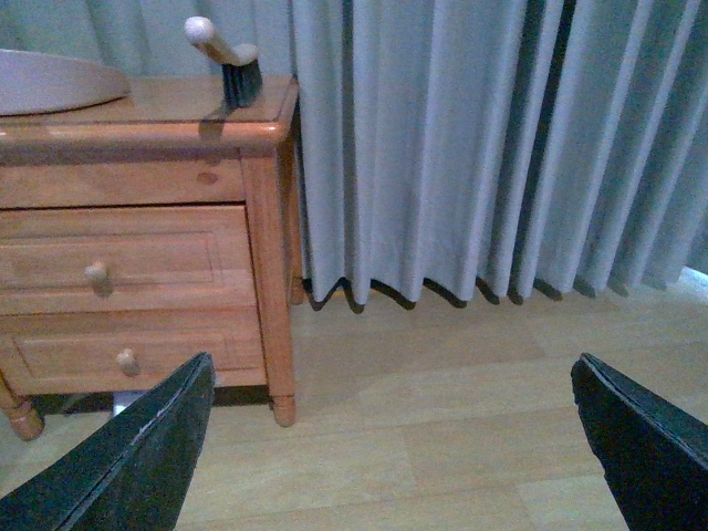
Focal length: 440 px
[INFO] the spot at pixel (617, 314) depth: 1.058 m.
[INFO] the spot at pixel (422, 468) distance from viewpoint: 0.703 m.
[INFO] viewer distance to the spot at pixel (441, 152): 0.857 m.
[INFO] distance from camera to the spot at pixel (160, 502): 0.079 m.
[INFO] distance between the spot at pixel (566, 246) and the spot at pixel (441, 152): 0.341 m.
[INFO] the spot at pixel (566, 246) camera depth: 0.932 m.
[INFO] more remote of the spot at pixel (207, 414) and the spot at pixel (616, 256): The spot at pixel (616, 256).
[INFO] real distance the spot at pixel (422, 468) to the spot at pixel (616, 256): 0.682 m.
